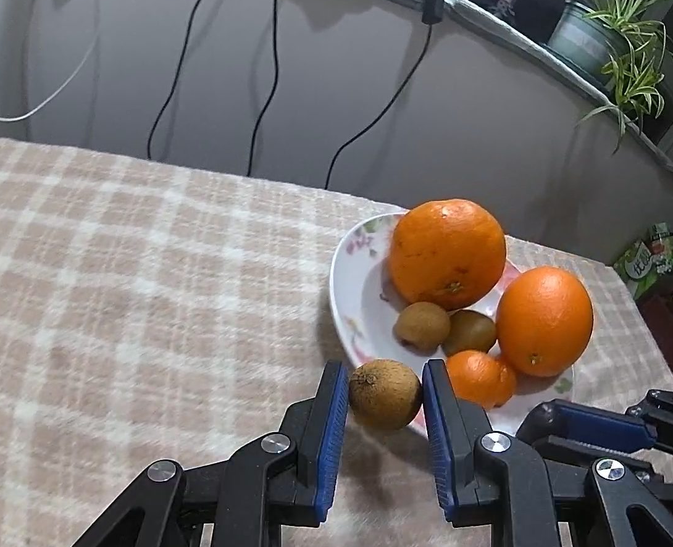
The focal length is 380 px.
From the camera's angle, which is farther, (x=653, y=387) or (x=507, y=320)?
(x=653, y=387)

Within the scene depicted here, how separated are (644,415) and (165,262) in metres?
0.265

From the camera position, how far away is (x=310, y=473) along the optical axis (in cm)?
7.4

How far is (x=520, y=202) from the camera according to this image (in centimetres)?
58.3

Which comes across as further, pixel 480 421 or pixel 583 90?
pixel 583 90

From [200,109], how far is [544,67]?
44.0 centimetres

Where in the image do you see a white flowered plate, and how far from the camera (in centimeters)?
(353,289), 21.0 centimeters

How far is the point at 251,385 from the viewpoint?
0.579 ft

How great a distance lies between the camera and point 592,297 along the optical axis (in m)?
0.373

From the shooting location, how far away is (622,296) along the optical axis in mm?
402

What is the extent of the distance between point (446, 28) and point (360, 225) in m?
0.299

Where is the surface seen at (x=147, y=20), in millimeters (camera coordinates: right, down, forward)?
(-215, -268, 306)

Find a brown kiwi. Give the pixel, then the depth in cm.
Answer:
(385, 394), 12.0 cm

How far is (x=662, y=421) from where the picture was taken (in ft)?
0.394

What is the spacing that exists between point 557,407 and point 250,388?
142mm

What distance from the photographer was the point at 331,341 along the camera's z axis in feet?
0.695

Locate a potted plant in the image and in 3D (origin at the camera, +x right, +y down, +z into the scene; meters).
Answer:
(609, 30), at (0.404, -0.382, 0.381)

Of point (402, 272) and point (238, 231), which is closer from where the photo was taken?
point (402, 272)

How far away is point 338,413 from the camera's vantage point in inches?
3.94

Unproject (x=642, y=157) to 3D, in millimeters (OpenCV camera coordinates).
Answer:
(568, -225, 520)
